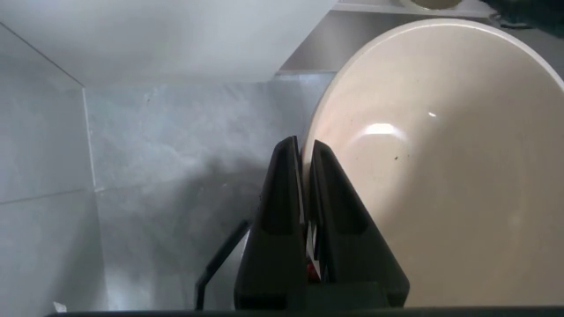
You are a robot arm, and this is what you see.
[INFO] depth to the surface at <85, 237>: 59.3 centimeters
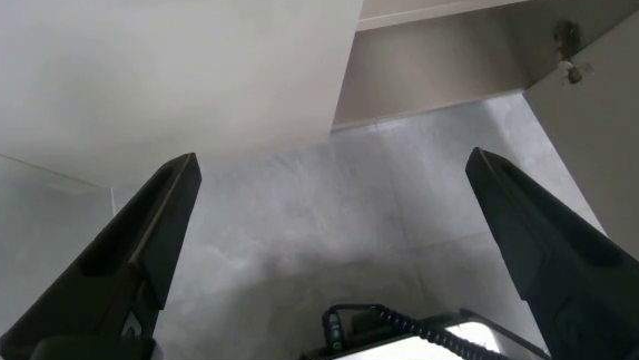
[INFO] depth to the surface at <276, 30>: 26.3 centimeters
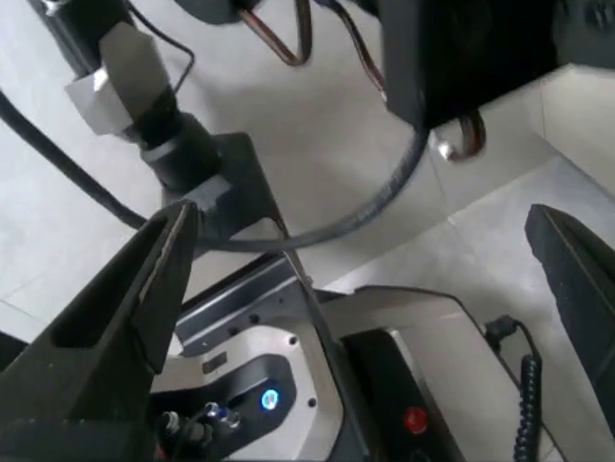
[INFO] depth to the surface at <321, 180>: 83.8 centimeters
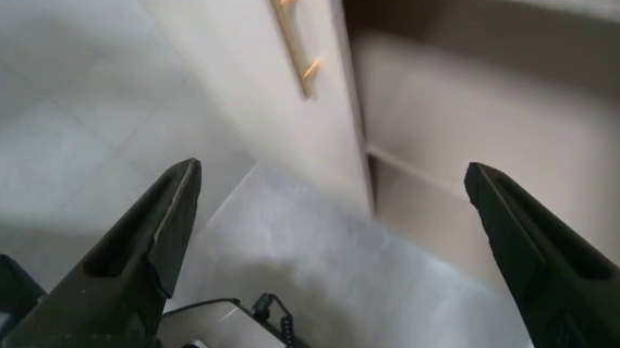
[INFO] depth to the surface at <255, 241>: 97.8 centimeters
